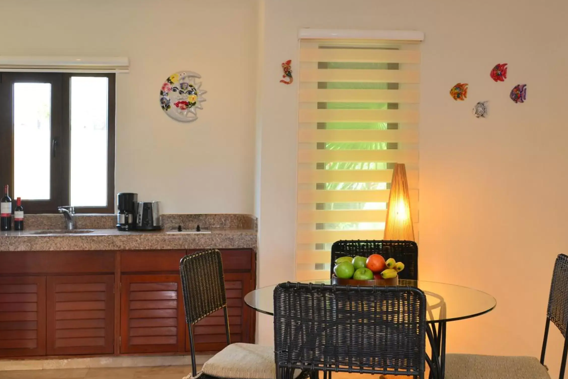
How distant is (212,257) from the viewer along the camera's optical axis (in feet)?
8.82

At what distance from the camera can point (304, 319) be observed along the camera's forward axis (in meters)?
1.89

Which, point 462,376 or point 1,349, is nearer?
point 462,376

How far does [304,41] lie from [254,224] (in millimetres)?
1217

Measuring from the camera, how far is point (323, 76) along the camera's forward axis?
3.76 metres

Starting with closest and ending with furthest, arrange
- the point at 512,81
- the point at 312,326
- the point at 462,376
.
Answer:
the point at 312,326
the point at 462,376
the point at 512,81

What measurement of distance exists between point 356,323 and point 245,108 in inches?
108

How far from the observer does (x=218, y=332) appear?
12.7 feet

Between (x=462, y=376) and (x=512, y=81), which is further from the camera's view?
(x=512, y=81)

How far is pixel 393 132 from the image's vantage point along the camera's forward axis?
3.75 m

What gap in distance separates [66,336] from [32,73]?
5.92 ft

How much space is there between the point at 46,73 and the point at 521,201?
10.6ft

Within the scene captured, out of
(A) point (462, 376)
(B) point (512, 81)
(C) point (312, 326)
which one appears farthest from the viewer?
(B) point (512, 81)

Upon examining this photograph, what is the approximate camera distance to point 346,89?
3768 mm

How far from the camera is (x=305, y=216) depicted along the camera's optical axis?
148 inches

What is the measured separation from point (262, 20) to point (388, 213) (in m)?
1.43

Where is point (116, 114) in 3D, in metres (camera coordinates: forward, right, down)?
(4.31, -1.16, -0.52)

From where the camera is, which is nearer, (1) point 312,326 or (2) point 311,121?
(1) point 312,326

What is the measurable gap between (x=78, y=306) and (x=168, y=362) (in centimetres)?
67

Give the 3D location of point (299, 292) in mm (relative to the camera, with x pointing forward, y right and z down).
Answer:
(1885, 47, 320)

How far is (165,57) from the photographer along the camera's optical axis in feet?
14.2

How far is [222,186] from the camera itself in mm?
4378

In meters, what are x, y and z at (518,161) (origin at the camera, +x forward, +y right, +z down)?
(3.61, 1.39, -0.17)
